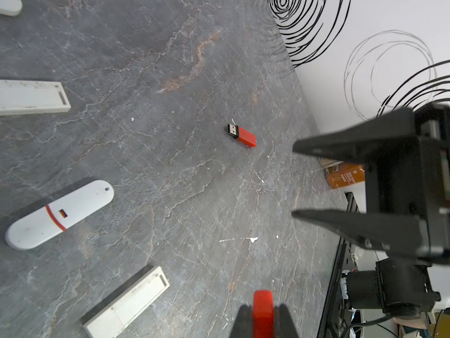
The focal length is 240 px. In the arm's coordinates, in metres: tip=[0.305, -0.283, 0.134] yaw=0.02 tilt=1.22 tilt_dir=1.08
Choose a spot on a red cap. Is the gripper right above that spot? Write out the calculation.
Red cap: pixel (263, 333)
Going straight down, the gripper lands at: (116, 315)
Error right in the picture ≈ -0.005 m, after correcting for the viewing angle (in raw pixels, the point is right of the landing spot)
Error up in the picture ≈ -0.006 m
Picture right, in the arm's axes = (cos(yaw), sin(yaw)) = (cos(0.02), sin(0.02)) = (1.000, 0.020)
Picture up, in the arm's axes = (-sin(yaw), cos(yaw)) = (-0.020, 1.000)
Move = error right × picture right + error up × picture up = -0.005 × (1.000, 0.020) + (-0.006) × (-0.020, 1.000) = (-0.005, -0.006) m
New position = tip + move = (0.305, -0.283) + (-0.005, -0.006) = (0.300, -0.289) m
Distance to move = √((-0.005)² + (-0.006)²) = 0.008 m
Lined up (within 0.02 m)? 0.008 < 0.02, so yes
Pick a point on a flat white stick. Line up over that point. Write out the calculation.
Flat white stick: pixel (0, 97)
Going straight down, the gripper lands at: (116, 315)
Error right in the picture ≈ -0.095 m
Error up in the picture ≈ 0.105 m
Picture right, in the arm's axes = (cos(yaw), sin(yaw)) = (cos(0.02), sin(0.02)) = (1.000, 0.020)
Picture up, in the arm's axes = (-sin(yaw), cos(yaw)) = (-0.020, 1.000)
Move = error right × picture right + error up × picture up = -0.095 × (1.000, 0.020) + 0.105 × (-0.020, 1.000) = (-0.097, 0.103) m
New position = tip + move = (0.305, -0.283) + (-0.097, 0.103) = (0.208, -0.180) m
Distance to move = √((-0.097)² + 0.103²) = 0.141 m
Lined up before moving (within 0.02 m)? 0.141 ≥ 0.02, so no
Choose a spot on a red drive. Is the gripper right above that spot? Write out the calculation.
Red drive: pixel (242, 136)
Going straight down, the gripper lands at: (116, 315)
Error right in the picture ≈ 0.109 m
Error up in the picture ≈ 0.200 m
Picture right, in the arm's axes = (cos(yaw), sin(yaw)) = (cos(0.02), sin(0.02)) = (1.000, 0.020)
Picture up, in the arm's axes = (-sin(yaw), cos(yaw)) = (-0.020, 1.000)
Move = error right × picture right + error up × picture up = 0.109 × (1.000, 0.020) + 0.200 × (-0.020, 1.000) = (0.105, 0.202) m
New position = tip + move = (0.305, -0.283) + (0.105, 0.202) = (0.410, -0.081) m
Distance to move = √(0.105² + 0.202²) = 0.228 m
Lined up (within 0.02 m)? 0.228 ≥ 0.02, so no
